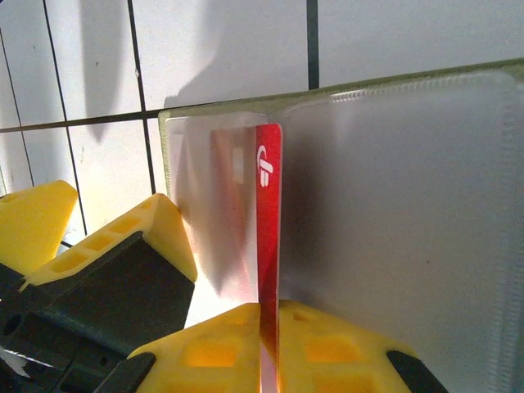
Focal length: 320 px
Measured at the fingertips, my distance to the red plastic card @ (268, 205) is 4cm.
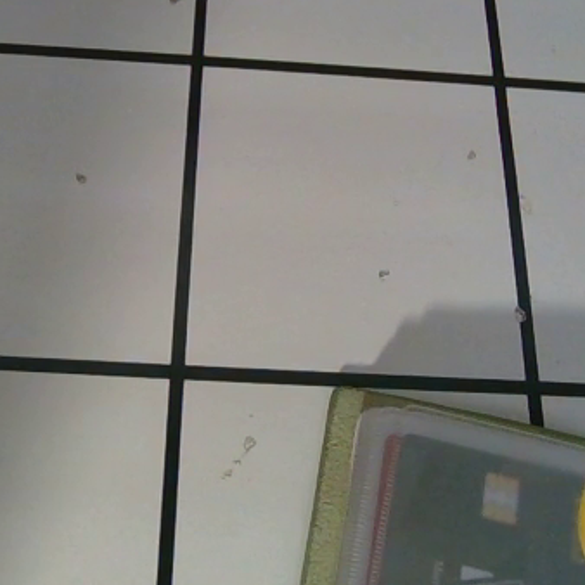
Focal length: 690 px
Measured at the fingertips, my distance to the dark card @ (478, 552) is 11cm.
